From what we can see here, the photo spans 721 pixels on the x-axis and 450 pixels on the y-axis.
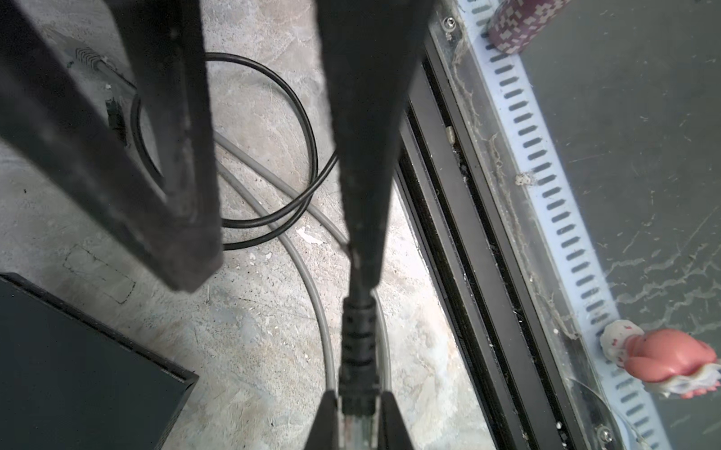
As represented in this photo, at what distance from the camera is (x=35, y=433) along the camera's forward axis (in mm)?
193

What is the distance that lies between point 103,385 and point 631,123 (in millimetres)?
471

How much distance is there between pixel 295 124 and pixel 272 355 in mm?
177

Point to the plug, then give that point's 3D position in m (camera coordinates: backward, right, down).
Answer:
(354, 435), at (-0.080, -0.002, 0.053)

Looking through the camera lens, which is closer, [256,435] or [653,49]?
[256,435]

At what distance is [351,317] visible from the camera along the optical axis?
0.074 m

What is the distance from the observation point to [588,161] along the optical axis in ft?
0.908

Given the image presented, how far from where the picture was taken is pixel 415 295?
253mm

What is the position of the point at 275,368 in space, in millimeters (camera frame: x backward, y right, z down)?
(-236, -67, 106)

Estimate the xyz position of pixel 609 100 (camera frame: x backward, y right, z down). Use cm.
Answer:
(-28.4, 22.8, -10.6)

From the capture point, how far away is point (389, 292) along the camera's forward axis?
0.821 ft

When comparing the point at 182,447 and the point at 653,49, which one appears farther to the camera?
the point at 653,49

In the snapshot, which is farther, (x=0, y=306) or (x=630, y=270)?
(x=630, y=270)

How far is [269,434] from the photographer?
0.760ft

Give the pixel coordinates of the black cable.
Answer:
(359, 327)

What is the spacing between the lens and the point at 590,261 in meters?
0.269

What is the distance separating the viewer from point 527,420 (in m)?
0.253

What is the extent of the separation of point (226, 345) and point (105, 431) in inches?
3.43

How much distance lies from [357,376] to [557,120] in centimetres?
29.5
